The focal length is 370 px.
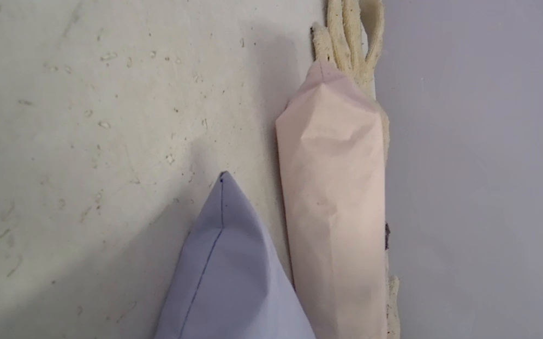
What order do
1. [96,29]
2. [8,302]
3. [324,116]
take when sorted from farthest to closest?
1. [324,116]
2. [96,29]
3. [8,302]

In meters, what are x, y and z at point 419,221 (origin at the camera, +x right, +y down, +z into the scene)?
(0.183, 0.065, 0.515)

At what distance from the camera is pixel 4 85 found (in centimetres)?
7.7

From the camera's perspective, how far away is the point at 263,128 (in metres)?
0.195

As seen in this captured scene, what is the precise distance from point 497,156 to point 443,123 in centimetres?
6.3

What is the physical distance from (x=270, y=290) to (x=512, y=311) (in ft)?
1.654

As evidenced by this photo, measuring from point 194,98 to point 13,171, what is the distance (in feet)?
0.246

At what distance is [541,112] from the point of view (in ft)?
1.417

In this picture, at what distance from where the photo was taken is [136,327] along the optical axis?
111mm

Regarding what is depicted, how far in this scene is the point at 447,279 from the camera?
0.530 meters

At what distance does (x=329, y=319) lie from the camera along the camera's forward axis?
0.701ft

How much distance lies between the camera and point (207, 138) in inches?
5.84

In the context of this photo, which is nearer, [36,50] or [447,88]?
[36,50]

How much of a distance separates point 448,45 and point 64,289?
0.447m

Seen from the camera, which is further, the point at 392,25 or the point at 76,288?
the point at 392,25

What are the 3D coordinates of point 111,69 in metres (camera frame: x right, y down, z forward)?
(-0.048, -0.028, 0.106)

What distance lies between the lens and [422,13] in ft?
1.442

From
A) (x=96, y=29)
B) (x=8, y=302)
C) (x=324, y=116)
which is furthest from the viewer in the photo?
(x=324, y=116)

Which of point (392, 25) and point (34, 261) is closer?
point (34, 261)

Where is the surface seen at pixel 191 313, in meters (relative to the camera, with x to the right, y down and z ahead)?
(-0.025, 0.043, 0.111)

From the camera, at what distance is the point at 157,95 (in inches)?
4.86

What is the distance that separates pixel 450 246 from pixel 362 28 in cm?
29.8
